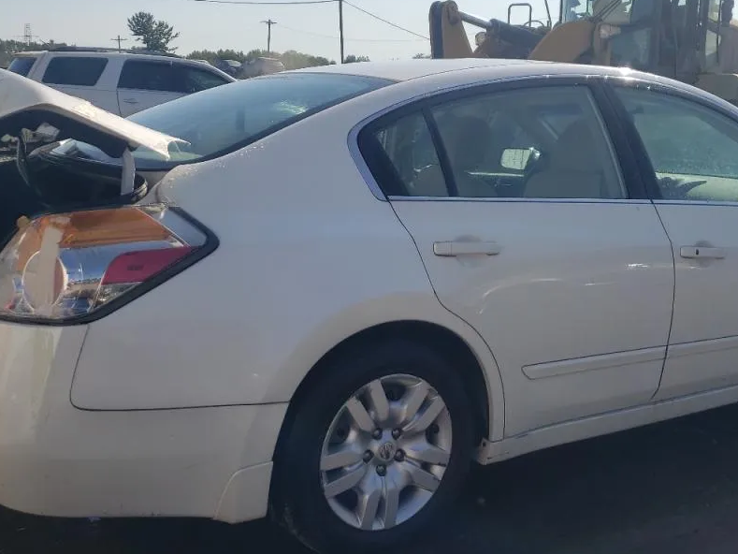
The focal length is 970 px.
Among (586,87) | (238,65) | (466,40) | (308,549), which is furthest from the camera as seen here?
(238,65)

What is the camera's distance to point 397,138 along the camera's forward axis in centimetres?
336

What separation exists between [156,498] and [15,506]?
0.40m

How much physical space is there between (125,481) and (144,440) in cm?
14

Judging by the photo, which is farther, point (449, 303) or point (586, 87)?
point (586, 87)

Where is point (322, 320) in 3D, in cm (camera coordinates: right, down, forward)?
(-14, 13, 293)

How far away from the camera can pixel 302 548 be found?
3.33m

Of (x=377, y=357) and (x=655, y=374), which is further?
(x=655, y=374)

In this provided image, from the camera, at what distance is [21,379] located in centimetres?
272

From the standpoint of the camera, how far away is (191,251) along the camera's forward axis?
111 inches

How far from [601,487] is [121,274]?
221cm

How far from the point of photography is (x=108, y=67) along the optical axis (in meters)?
14.8

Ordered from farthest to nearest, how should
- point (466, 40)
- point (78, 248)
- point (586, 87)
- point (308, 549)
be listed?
point (466, 40) → point (586, 87) → point (308, 549) → point (78, 248)

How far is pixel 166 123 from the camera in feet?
12.5

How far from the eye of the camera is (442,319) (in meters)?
3.19

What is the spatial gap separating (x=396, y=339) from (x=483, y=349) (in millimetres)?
339

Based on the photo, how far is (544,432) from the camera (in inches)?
141

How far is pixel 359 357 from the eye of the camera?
306 centimetres

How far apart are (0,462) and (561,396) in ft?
6.31

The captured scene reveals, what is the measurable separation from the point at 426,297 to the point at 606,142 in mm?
1209

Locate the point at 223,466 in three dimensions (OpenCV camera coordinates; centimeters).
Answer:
(-43, 56, 287)

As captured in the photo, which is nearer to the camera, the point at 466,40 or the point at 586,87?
the point at 586,87

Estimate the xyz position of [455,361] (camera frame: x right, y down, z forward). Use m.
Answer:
(0.31, 0.30, 3.38)
